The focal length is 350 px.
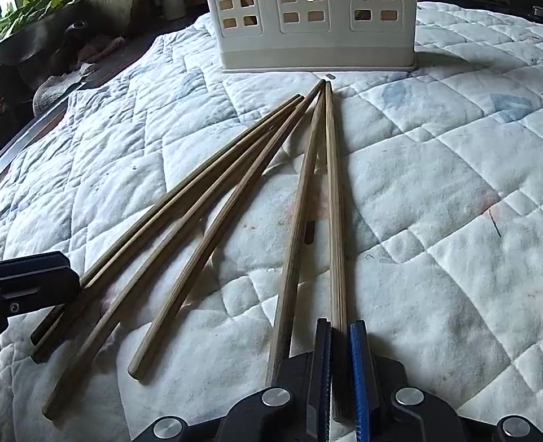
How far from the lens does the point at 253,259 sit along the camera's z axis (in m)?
0.157

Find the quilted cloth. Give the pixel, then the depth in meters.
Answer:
(535, 198), 0.147 meters

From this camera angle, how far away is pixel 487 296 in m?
0.118

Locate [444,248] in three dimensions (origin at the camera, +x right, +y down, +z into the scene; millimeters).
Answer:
(76, 12, 140)

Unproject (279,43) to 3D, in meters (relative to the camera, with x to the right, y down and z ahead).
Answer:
(0.002, -0.161, 0.288)

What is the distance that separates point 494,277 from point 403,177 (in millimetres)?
74

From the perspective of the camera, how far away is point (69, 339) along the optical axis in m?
0.147

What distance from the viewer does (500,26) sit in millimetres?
361

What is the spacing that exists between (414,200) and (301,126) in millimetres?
97

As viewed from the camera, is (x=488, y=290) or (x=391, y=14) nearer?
(x=488, y=290)

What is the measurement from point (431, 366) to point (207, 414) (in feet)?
0.271

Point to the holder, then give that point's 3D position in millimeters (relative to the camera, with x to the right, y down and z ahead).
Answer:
(314, 6), at (28, -181, 252)

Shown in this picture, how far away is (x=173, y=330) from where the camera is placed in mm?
138

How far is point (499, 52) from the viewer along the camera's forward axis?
0.961 feet

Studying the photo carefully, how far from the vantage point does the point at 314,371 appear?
0.087m

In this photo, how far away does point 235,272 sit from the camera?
15.4 cm

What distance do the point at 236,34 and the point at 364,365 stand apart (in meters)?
0.306

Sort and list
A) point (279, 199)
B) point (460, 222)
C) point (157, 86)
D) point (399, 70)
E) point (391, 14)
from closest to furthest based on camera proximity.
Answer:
1. point (460, 222)
2. point (279, 199)
3. point (391, 14)
4. point (399, 70)
5. point (157, 86)

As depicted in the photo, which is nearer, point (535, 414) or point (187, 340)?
point (535, 414)
